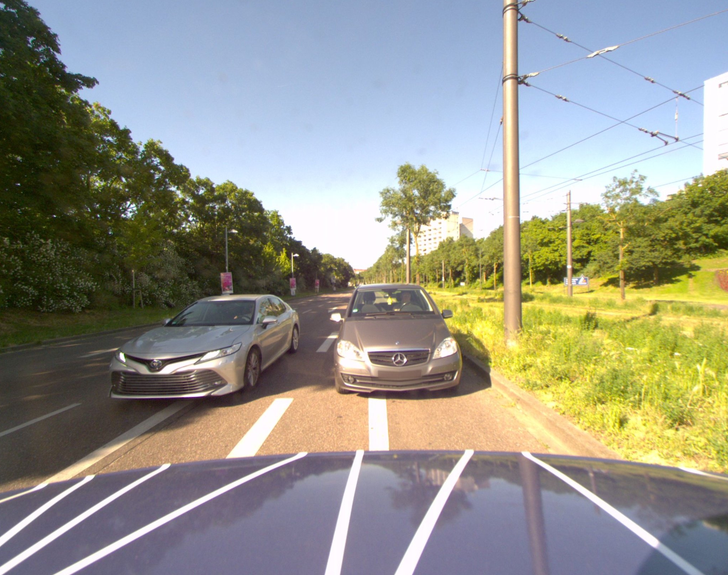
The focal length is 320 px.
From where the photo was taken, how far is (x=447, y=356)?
14.7 feet

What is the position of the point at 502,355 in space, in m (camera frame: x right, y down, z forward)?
(2.47, 1.23, 5.83)

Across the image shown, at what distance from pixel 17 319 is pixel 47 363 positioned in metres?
7.60

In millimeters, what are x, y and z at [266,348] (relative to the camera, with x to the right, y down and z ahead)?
(-1747, 1088, 5728)

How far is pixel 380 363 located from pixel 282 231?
177 feet

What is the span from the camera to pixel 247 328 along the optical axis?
572 cm

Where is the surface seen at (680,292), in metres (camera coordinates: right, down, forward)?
(30.60, 0.47, 31.65)

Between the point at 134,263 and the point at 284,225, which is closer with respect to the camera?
the point at 134,263

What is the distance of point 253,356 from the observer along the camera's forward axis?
5.12m

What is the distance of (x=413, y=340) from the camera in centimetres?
446

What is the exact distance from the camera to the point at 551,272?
54173 mm

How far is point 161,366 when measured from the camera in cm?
404

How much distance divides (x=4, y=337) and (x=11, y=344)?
2.14 m

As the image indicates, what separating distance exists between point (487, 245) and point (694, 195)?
22507 millimetres

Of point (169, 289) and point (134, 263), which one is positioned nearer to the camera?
point (134, 263)

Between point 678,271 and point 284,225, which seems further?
point 284,225

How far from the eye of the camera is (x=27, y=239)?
1509cm

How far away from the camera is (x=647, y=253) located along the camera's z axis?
32564mm

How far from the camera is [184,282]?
26176 millimetres

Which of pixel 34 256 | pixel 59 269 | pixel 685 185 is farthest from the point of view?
pixel 685 185

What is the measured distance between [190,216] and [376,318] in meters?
31.8

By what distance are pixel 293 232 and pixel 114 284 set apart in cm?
4083

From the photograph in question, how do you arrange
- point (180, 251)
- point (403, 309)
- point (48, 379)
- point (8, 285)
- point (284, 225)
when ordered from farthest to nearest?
point (284, 225) → point (180, 251) → point (8, 285) → point (48, 379) → point (403, 309)
